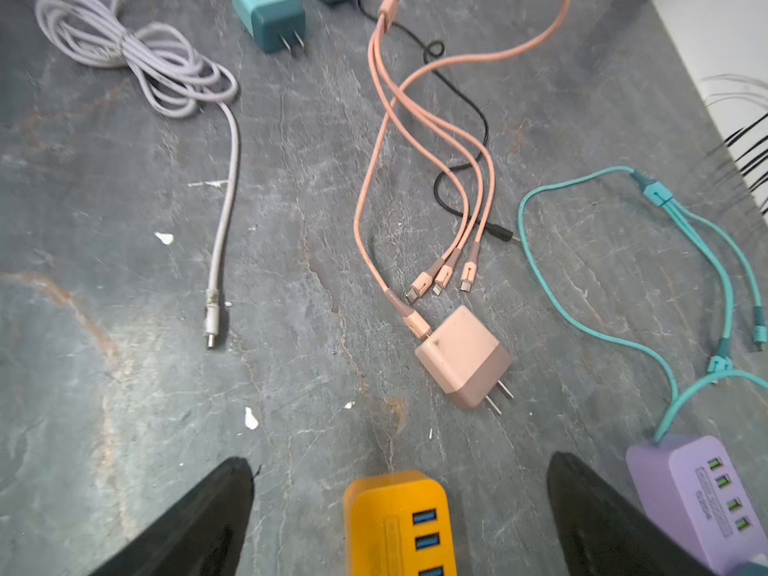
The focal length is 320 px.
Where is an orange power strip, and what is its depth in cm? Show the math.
Position in the image: (398, 524)
Edge pixels: (345, 525), (451, 522)
Apparent size = √((451 − 345)² + (525 − 522)²) = 106 px
Real size ≈ 5.1 cm
Depth = focal length × real size ÷ apparent size = 320 × 5.1 ÷ 106 = 15.4 cm
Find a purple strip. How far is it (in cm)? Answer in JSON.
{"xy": [686, 498], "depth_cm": 19.1}
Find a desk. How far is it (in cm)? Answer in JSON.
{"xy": [98, 298], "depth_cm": 18.0}
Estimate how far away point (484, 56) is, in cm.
32.5
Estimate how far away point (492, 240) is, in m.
0.26
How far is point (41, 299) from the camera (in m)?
0.17
